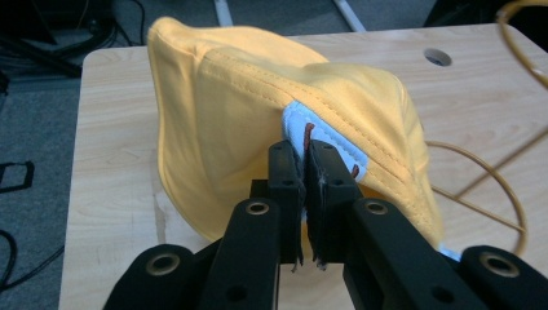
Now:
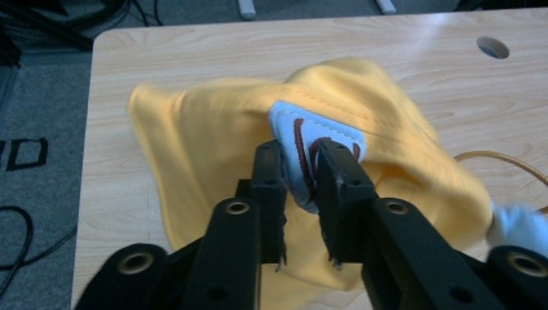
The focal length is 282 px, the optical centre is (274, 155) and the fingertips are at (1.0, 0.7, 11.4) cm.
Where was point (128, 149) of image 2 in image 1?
[115, 148]
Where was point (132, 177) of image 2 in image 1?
[118, 171]
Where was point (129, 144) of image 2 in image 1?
[117, 143]
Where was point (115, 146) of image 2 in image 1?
[103, 146]
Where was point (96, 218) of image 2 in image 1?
[84, 207]
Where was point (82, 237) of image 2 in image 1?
[72, 222]
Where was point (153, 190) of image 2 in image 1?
[138, 181]
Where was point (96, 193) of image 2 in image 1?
[85, 185]
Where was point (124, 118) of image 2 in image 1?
[112, 122]
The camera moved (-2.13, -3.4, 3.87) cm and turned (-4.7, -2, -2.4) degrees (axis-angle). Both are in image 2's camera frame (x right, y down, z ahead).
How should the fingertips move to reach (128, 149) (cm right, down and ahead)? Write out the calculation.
Same point in image 1: (115, 148)
Lens distortion: small
Corrected for the turn = (115, 148) rotated by (4.7, 2, 2.4) degrees = (128, 119)
Parallax in y = 119 - 149 = -30 px
Pixels from centre = 119 - 155 = -36 px
Depth = (focal length · move down - pixels from centre · move ahead) / parallax = (282 · (-3.4) - (-36) · 3.87) / (-30) = (-958.8 - (-139.32)) / (-30) = -819.48 / (-30) = 27.3 cm
Right of the camera = (x - centre x) · depth / focal length = (128 - 274) · 27.3 / 282 = -14.1 cm
Down from the camera = (y - centre y) · depth / focal length = (149 - 155) · 27.3 / 282 = -0.6 cm
Offset = (right, down, depth) - fingertips = (-14.1, -0.6, 27.3) - (1.0, 0.7, 11.4) = (-15.1, -1.3, 15.9) cm
If I closed now, would that point be between the fingertips? no
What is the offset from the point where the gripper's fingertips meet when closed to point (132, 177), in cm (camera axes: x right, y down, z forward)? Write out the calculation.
Same point in image 1: (118, 171)
Lens distortion: small
Corrected for the turn = (118, 171) rotated by (4.7, 2, 2.4) degrees = (131, 142)
Parallax in y = 142 - 177 = -35 px
Pixels from centre = 142 - 155 = -13 px
Depth = (focal length · move down - pixels from centre · move ahead) / parallax = (282 · (-3.4) - (-13) · 3.87) / (-35) = (-958.8 - (-50.31)) / (-35) = -908.49 / (-35) = 26.0 cm
Right of the camera = (x - centre x) · depth / focal length = (132 - 274) · 26.0 / 282 = -13.1 cm
Down from the camera = (y - centre y) · depth / focal length = (177 - 155) · 26.0 / 282 = 2.0 cm
Offset = (right, down, depth) - fingertips = (-13.1, 2.0, 26.0) - (1.0, 0.7, 11.4) = (-14.1, 1.3, 14.6) cm
If I closed now, would that point be between the fingertips? no
